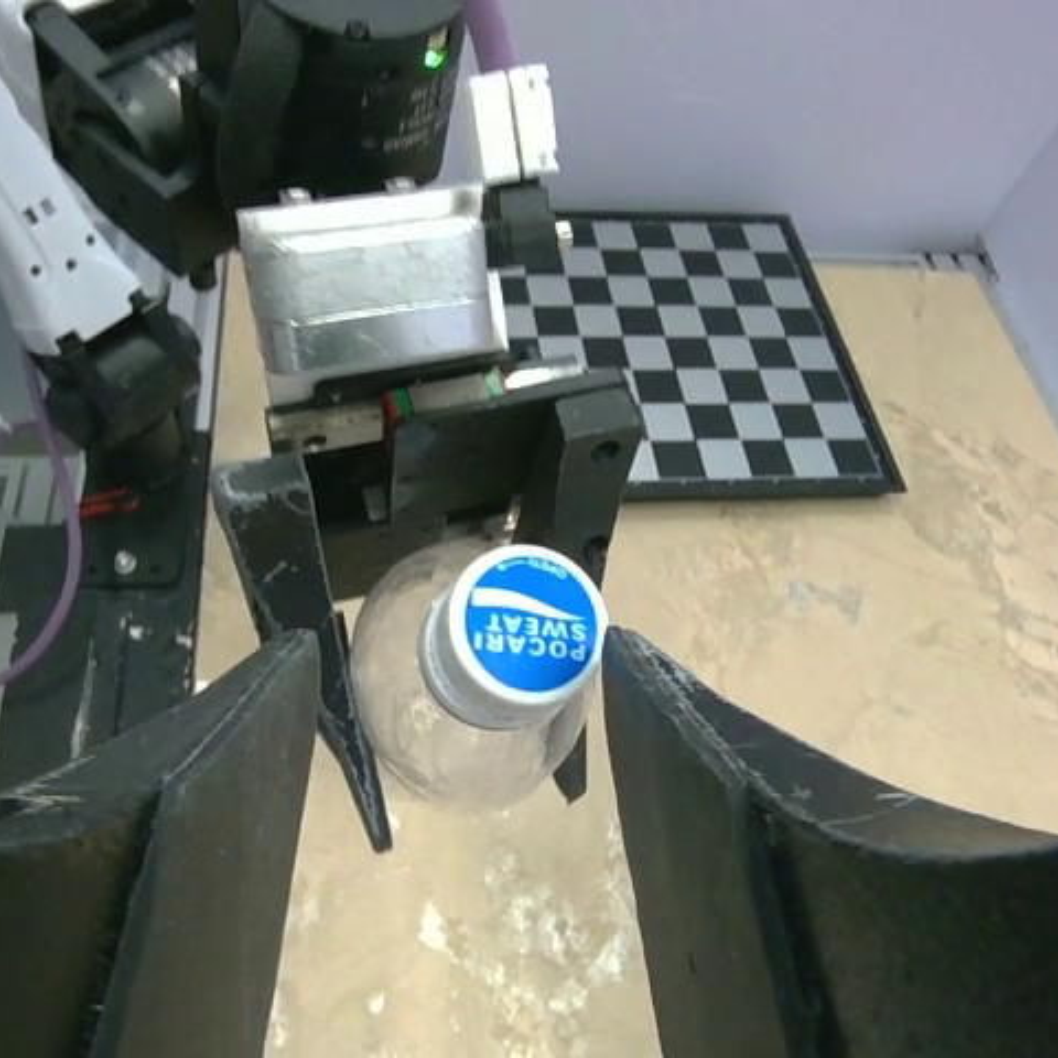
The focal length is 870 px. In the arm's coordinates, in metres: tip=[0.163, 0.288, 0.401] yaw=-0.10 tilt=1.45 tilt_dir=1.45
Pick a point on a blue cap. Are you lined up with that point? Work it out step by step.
Blue cap: at (514, 635)
Spot straight below the gripper: (458, 646)
Offset right in the picture ≈ 0.009 m
Offset up in the picture ≈ 0.001 m
Picture right, in the arm's axes = (cos(yaw), sin(yaw)) = (cos(-0.10), sin(-0.10)) = (0.995, -0.100)
Picture up, in the arm's axes = (-sin(yaw), cos(yaw)) = (0.100, 0.995)
Move = offset right * picture right + offset up * picture up = 0.009 * (0.995, -0.100) + 0.001 * (0.100, 0.995) = (0.009, 0.000) m
Goal = tip + move = (0.163, 0.288) + (0.009, 0.000) = (0.172, 0.288) m
Length of the move = sqrt(0.009^2 + 0.000^2) = 0.009 m
Lined up (within 0.02 m)? 0.009 < 0.02, so yes
